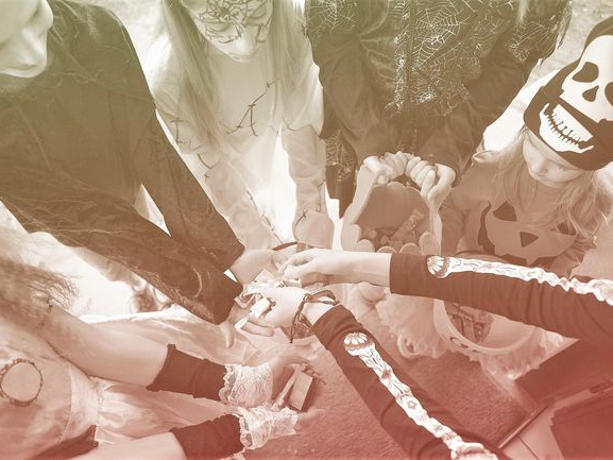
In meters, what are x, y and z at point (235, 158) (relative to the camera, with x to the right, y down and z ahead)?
(-0.17, -0.17, 1.15)

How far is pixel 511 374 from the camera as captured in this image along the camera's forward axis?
1550 millimetres

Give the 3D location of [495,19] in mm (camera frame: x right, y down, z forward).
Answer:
(423, -471, 1095)

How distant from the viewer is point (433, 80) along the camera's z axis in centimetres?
116

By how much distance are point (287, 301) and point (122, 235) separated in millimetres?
399

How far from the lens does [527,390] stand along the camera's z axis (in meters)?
1.60

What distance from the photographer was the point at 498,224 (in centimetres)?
132

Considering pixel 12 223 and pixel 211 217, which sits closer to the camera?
pixel 12 223

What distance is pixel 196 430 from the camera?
1075mm

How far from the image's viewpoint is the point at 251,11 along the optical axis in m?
0.98

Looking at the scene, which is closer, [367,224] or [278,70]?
[278,70]

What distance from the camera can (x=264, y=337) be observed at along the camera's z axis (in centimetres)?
124

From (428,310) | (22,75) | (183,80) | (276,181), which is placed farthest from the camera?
(428,310)

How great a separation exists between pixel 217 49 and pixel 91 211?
1.40 feet

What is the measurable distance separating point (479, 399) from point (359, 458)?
0.43 meters

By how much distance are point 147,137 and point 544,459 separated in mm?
1500

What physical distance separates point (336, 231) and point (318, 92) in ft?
1.17

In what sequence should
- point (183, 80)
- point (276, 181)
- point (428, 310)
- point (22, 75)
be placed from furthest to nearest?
1. point (428, 310)
2. point (276, 181)
3. point (183, 80)
4. point (22, 75)

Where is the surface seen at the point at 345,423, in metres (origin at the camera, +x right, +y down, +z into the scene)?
(0.11, 0.54, 1.37)

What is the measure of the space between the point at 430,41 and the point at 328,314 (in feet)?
2.17

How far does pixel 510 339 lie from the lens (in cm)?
142

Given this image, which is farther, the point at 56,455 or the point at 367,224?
the point at 367,224

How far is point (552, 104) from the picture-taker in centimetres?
112
